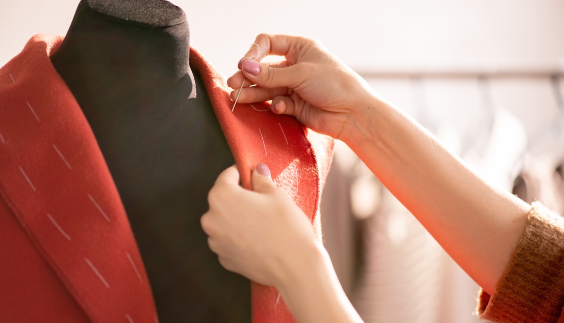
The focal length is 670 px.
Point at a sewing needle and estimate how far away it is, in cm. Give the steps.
Position in the image: (238, 93)
Edge pixels: (232, 112), (245, 76)
Apparent size = sqrt((245 - 232)**2 + (112 - 76)**2) = 38 px
Real size ~ 3.9 cm
Depth = focal length * real size / apparent size = 670 * 3.9 / 38 = 68.8 cm
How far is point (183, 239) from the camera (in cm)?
61.9
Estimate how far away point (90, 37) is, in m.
0.608
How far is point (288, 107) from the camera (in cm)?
72.1
